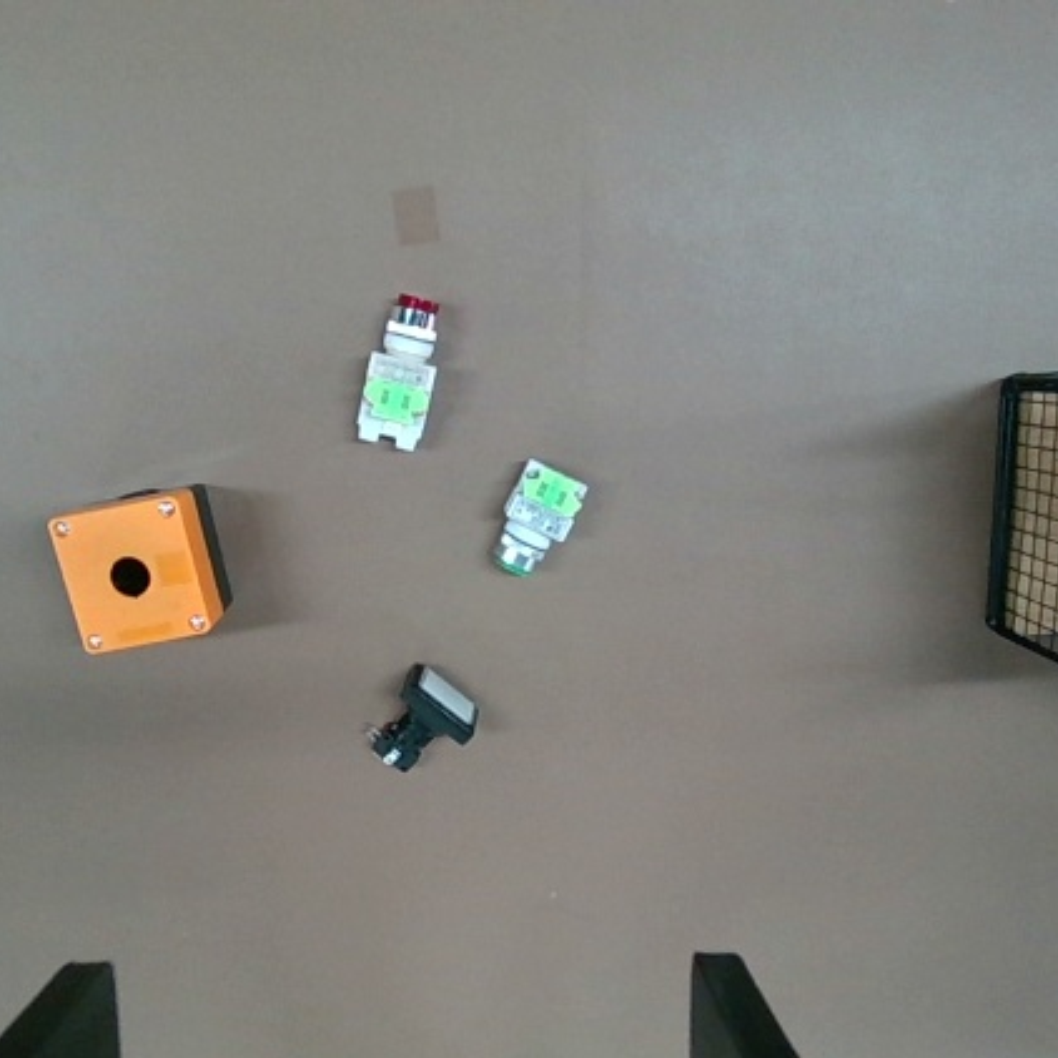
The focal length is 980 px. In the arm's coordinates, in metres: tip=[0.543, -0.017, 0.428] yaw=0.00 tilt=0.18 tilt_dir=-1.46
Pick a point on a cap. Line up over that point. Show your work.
Cap: pixel (545, 510)
Where the gripper would land: (438, 526)
Offset right in the picture: about 0.061 m
Offset up in the picture: about 0.012 m
Picture right, in the arm's axes = (cos(yaw), sin(yaw)) = (cos(0.00), sin(0.00)) = (1.000, 0.000)
Picture up, in the arm's axes = (-sin(yaw), cos(yaw)) = (0.000, 1.000)
Move = offset right * picture right + offset up * picture up = 0.061 * (1.000, 0.000) + 0.012 * (0.000, 1.000) = (0.061, 0.012) m
New position = tip + move = (0.543, -0.017) + (0.061, 0.012) = (0.604, -0.005) m
Length of the move = sqrt(0.061^2 + 0.012^2) = 0.062 m
Already lined up (within 0.02 m)? 0.062 >= 0.02, so no
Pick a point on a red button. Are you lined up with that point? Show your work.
Red button: pixel (397, 379)
Where the gripper would land: (438, 526)
Offset right in the picture: about -0.020 m
Offset up in the picture: about 0.087 m
Picture right, in the arm's axes = (cos(yaw), sin(yaw)) = (cos(0.00), sin(0.00)) = (1.000, 0.000)
Picture up, in the arm's axes = (-sin(yaw), cos(yaw)) = (0.000, 1.000)
Move = offset right * picture right + offset up * picture up = -0.020 * (1.000, 0.000) + 0.087 * (0.000, 1.000) = (-0.020, 0.087) m
New position = tip + move = (0.543, -0.017) + (-0.020, 0.087) = (0.523, 0.070) m
Length of the move = sqrt((-0.020)^2 + 0.087^2) = 0.089 m
Lined up (within 0.02 m)? 0.089 >= 0.02, so no
